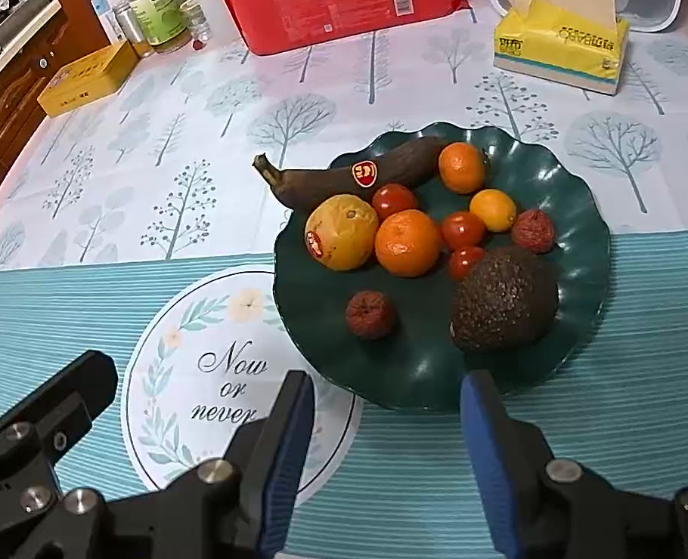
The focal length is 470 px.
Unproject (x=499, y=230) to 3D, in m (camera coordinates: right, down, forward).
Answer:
(0.109, -0.035, 0.310)

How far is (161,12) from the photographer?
0.60 meters

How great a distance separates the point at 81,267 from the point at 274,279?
10.16 inches

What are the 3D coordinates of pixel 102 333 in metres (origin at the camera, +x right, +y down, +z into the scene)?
(-0.224, 0.051, 0.384)

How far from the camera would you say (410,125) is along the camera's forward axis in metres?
0.42

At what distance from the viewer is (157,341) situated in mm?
364

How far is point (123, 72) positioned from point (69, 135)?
13.8cm

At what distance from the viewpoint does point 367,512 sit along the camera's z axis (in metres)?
0.26

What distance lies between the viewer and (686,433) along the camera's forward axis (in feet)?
0.73

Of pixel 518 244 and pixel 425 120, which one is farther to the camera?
pixel 425 120

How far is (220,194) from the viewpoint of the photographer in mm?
436

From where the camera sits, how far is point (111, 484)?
30.5cm

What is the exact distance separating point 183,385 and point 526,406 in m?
0.25

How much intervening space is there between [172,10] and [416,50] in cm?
41.5

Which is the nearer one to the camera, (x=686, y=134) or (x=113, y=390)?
(x=113, y=390)

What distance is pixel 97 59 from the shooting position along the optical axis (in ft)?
2.12

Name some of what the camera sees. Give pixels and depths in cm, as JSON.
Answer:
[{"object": "green plate", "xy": [574, 225], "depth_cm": 29.8}, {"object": "avocado", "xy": [503, 297], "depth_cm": 24.5}]

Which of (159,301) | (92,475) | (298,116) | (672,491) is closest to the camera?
(672,491)
